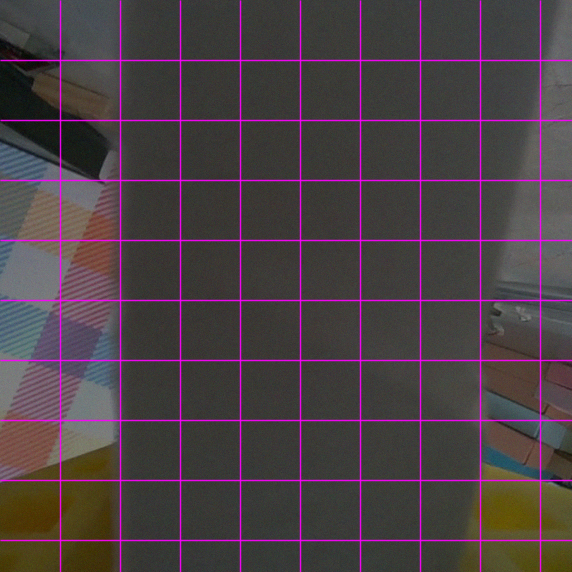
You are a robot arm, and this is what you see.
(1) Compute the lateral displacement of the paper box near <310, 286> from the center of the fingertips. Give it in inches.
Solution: Right by 0.2 inches.
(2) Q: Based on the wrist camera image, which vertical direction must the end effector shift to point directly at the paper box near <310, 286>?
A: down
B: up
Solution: B
